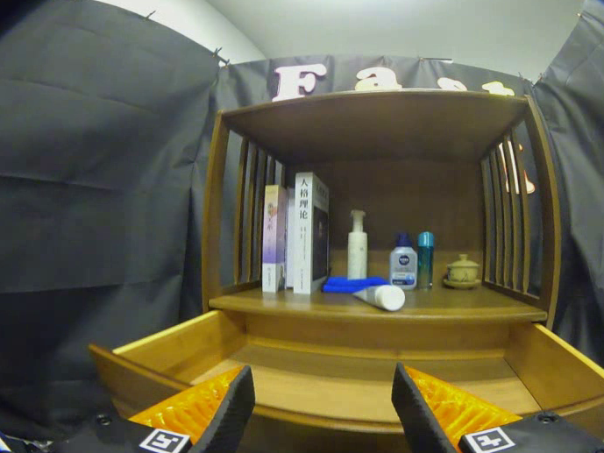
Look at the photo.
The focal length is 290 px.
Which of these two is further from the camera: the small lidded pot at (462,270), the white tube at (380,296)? small lidded pot
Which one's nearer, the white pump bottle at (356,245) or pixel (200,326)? pixel (200,326)
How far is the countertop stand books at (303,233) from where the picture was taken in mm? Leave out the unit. 548
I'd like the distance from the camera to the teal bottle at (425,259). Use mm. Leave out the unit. 565
